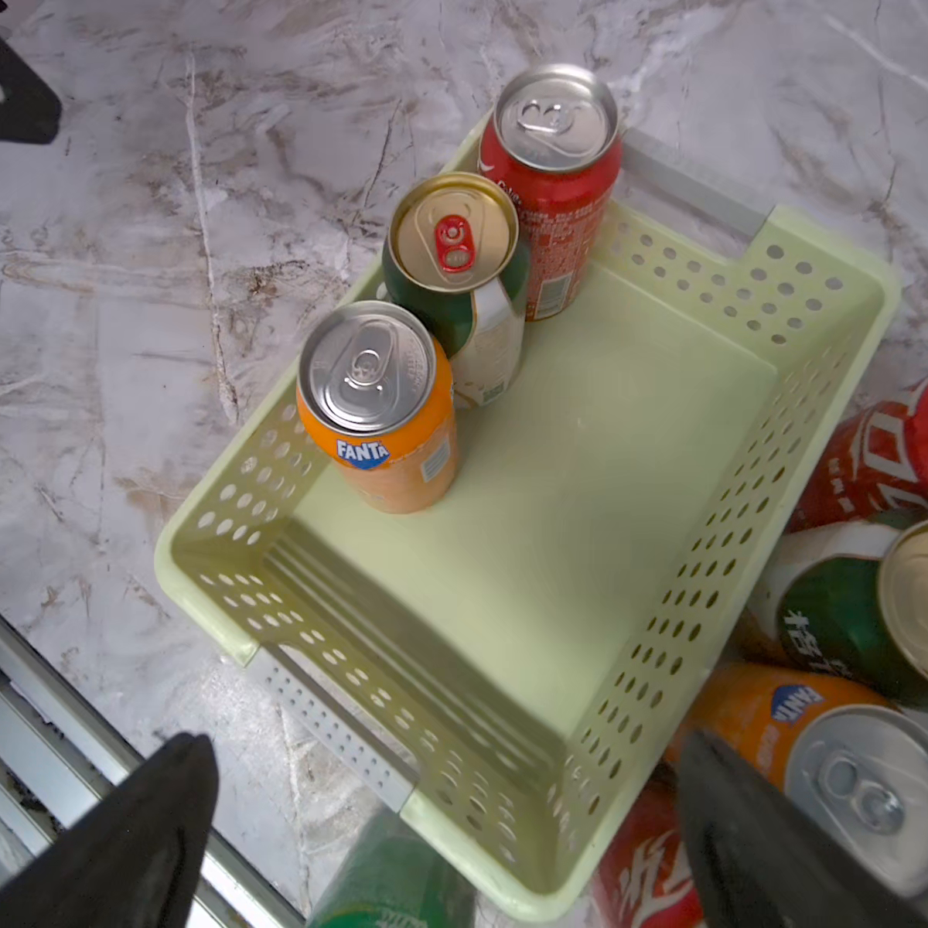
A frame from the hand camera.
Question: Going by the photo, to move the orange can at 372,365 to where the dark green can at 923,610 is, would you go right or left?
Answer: right

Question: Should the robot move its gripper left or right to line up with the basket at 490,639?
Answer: right

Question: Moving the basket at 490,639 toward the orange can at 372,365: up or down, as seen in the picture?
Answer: up

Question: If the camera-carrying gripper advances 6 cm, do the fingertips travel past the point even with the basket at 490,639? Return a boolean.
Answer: false

